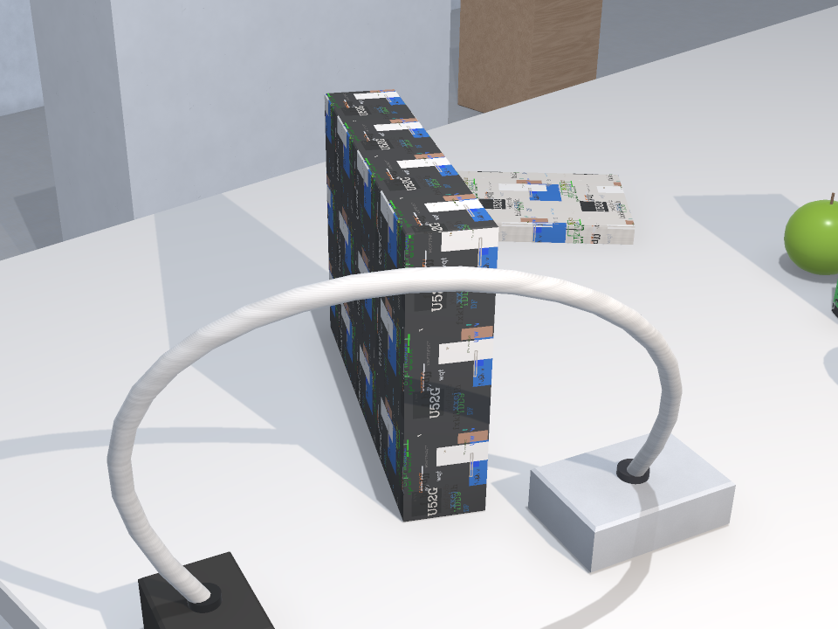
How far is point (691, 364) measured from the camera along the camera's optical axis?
913mm

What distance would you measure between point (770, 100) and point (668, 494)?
946 millimetres

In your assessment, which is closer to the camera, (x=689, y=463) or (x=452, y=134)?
(x=689, y=463)

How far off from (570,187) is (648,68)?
528 mm

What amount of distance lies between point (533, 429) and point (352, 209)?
200 millimetres

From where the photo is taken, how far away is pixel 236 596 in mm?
613

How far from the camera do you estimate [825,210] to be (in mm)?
1029

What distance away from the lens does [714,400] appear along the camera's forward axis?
866mm

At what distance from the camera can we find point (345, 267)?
855mm

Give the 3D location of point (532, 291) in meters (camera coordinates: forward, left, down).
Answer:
(0.508, -0.049, -0.010)

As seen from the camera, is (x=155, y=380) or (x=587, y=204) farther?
(x=587, y=204)

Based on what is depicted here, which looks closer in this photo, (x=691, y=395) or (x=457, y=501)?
(x=457, y=501)

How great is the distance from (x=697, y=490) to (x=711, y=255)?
427 mm

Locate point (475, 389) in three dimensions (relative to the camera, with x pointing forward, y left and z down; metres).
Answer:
(0.700, -0.033, 0.044)

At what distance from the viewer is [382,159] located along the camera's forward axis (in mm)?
745

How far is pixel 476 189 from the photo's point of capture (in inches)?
46.58

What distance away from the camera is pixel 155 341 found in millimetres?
935
